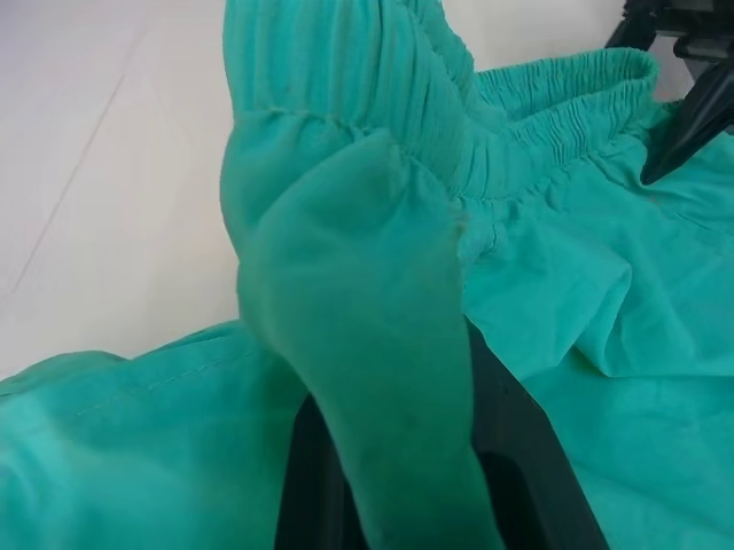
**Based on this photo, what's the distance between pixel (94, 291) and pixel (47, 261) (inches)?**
Roughly 1.6 inches in a straight line.

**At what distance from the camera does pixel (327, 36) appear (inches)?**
Approximately 2.7 inches.

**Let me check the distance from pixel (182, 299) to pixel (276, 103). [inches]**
Around 6.8 inches.

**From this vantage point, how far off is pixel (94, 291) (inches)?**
I'd estimate 9.2 inches.

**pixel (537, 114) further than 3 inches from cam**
Yes

